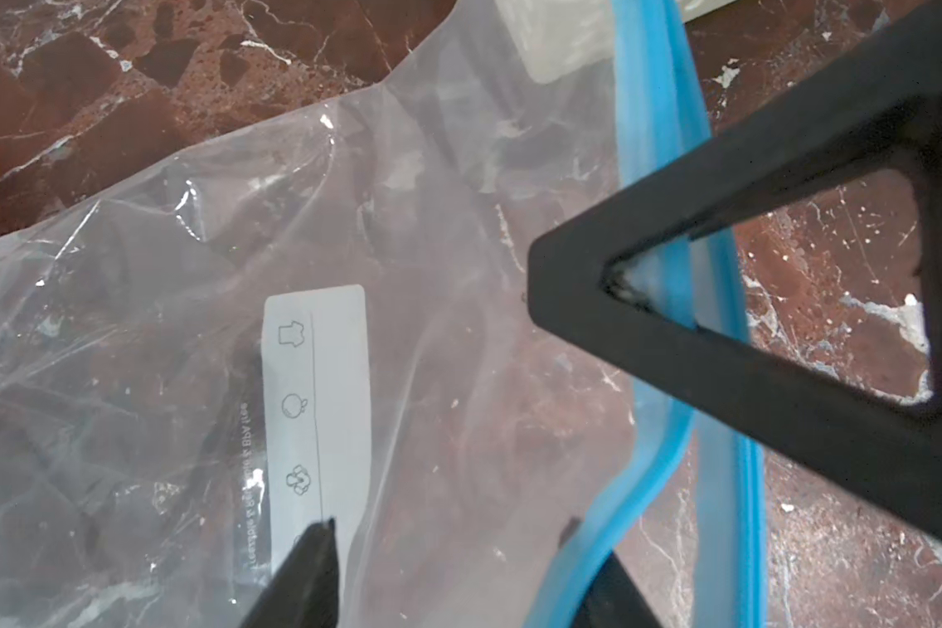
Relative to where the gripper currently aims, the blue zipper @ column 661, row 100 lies 3.8 cm to the right and 6.3 cm up.
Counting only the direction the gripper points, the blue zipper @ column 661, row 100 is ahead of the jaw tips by 3.7 cm.
